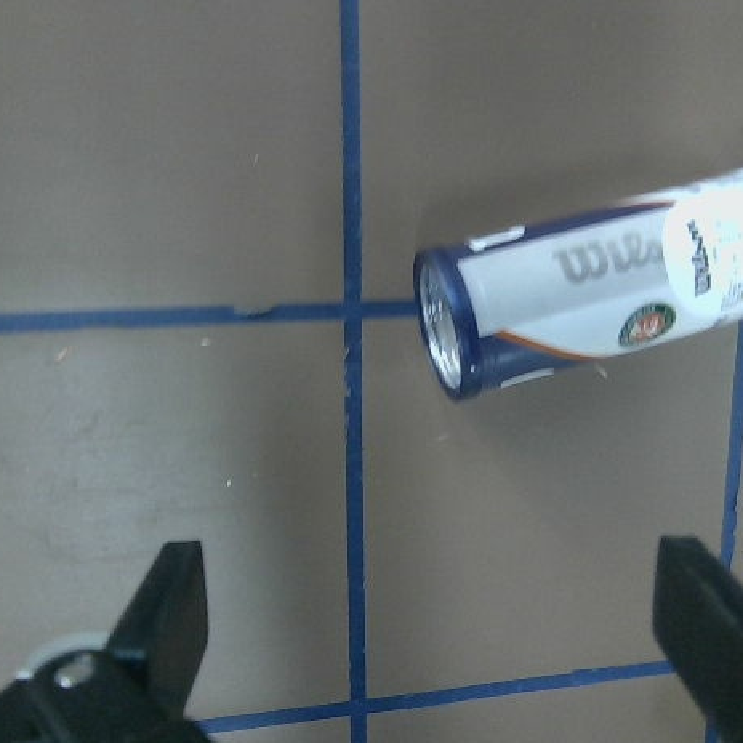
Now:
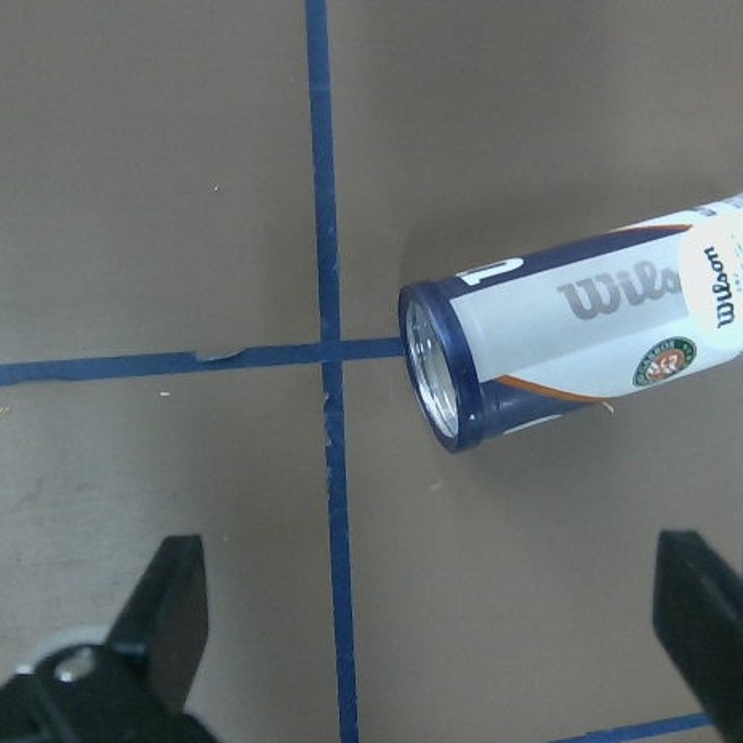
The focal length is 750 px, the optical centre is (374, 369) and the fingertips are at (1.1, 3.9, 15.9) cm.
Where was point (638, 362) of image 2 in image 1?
[622, 324]
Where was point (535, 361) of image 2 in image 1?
[530, 319]
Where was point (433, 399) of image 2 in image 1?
[441, 355]
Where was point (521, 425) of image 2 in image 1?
[515, 377]
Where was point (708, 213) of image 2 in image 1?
[694, 191]
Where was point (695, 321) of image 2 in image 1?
[675, 288]
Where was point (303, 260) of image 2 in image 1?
[330, 226]
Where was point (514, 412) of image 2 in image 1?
[510, 365]
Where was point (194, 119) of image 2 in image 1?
[238, 96]
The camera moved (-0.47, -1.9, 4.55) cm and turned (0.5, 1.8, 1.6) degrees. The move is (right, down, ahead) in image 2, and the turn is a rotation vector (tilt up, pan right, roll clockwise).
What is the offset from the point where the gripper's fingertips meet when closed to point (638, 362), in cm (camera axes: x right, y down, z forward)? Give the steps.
Same point in image 1: (622, 324)
Lens distortion: small
Without the rotation = (622, 324) rotated by (-0.5, -1.8, -1.6) degrees = (595, 324)
Disparity in x = 595 - 638 = -43 px
Pixels from centre = 595 - 374 = 221 px
Depth = (focal length * move right - pixels from centre * move ahead) / disparity = (750 * (-0.47) - 221 * 4.55) / (-43) = (-352.5 - 1005.55) / (-43) = -1358.05 / (-43) = 31.6 cm
Right of the camera = (x - centre x) * depth / focal length = (638 - 374) * 31.6 / 750 = 11.1 cm
Down from the camera = (y - centre y) * depth / focal length = (362 - 369) * 31.6 / 750 = -0.3 cm
From the fingertips = (right, down, depth) - fingertips = (11.1, -0.3, 31.6) - (1.1, 3.9, 15.9) = (10.0, -4.2, 15.7) cm
Would the fingertips close on that exact spot? no
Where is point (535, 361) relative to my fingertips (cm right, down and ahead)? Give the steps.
Same point in image 1: (530, 319)
Lens distortion: small
Without the rotation = (530, 319) rotated by (-0.5, -1.8, -1.6) degrees = (504, 322)
Disparity in y = 322 - 361 = -39 px
Pixels from centre = 322 - 369 = -47 px
Depth = (focal length * move down - pixels from centre * move ahead) / disparity = (750 * (-1.9) - (-47) * 4.55) / (-39) = (-1425 - (-213.85)) / (-39) = -1211.15 / (-39) = 31.1 cm
Right of the camera = (x - centre x) * depth / focal length = (535 - 374) * 31.1 / 750 = 6.7 cm
Down from the camera = (y - centre y) * depth / focal length = (361 - 369) * 31.1 / 750 = -0.3 cm
From the fingertips = (right, down, depth) - fingertips = (6.7, -0.3, 31.1) - (1.1, 3.9, 15.9) = (5.6, -4.2, 15.2) cm
Would the fingertips close on that exact spot? no
